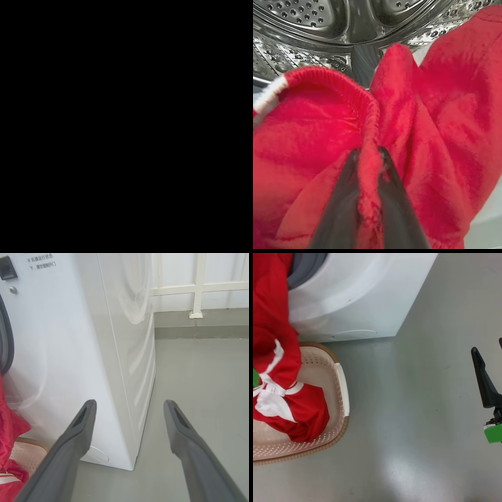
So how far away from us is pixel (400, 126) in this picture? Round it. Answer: Somewhere near 11 cm.
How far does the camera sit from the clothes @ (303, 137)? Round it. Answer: 10 cm.
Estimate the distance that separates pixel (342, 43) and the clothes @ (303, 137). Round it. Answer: I get 35 cm.
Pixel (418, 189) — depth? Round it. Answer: Roughly 11 cm from the viewpoint.
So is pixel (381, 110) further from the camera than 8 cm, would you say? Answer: yes
